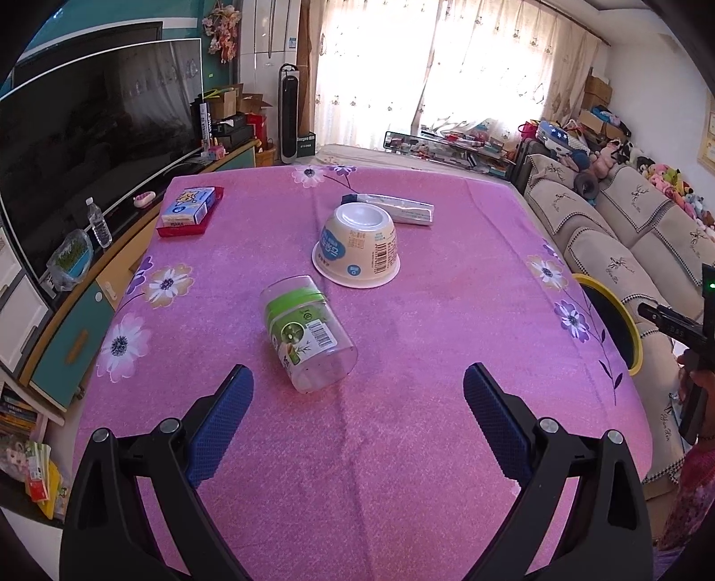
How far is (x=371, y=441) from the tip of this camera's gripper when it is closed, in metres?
0.074

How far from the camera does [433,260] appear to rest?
30.5cm

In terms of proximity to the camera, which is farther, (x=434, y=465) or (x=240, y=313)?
(x=240, y=313)

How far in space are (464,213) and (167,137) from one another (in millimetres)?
1745

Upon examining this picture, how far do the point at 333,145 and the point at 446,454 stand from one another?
259.3 centimetres

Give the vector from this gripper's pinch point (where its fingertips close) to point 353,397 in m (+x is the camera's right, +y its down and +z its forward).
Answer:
(-0.001, 0.038, 0.058)

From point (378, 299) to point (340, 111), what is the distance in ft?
8.962

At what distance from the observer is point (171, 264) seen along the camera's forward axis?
0.262 meters

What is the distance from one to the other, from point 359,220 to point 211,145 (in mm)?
1767

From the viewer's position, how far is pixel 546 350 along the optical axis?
22.9 cm

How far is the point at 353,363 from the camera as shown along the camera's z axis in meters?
0.186

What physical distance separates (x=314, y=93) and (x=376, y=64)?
66.9cm

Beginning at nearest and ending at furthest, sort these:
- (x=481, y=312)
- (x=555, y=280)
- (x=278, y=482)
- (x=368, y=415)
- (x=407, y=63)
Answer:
1. (x=278, y=482)
2. (x=368, y=415)
3. (x=481, y=312)
4. (x=555, y=280)
5. (x=407, y=63)

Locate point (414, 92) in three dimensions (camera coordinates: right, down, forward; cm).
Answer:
(58.3, -196.4, 209.1)

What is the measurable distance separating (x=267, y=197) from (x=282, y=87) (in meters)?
2.043

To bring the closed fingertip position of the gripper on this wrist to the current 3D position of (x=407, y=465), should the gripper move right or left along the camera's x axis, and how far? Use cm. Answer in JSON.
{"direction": "right", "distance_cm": 3.5}

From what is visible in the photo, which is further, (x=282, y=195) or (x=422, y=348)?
(x=282, y=195)

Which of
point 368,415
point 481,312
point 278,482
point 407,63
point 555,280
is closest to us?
point 278,482

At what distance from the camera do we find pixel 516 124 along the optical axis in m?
2.023

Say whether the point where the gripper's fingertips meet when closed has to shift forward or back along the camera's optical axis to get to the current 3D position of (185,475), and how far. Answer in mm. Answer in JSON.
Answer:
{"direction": "back", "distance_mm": 81}

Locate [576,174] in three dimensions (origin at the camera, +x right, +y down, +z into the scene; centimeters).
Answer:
(181.6, -98.9, 153.3)

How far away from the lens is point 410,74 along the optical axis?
1956 mm

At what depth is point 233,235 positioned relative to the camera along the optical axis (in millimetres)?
305

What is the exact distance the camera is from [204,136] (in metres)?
1.397

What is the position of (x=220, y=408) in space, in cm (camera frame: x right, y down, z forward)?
(-4.5, 3.9, 8.0)

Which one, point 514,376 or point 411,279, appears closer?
point 514,376

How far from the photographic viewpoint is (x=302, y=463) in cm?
15.2
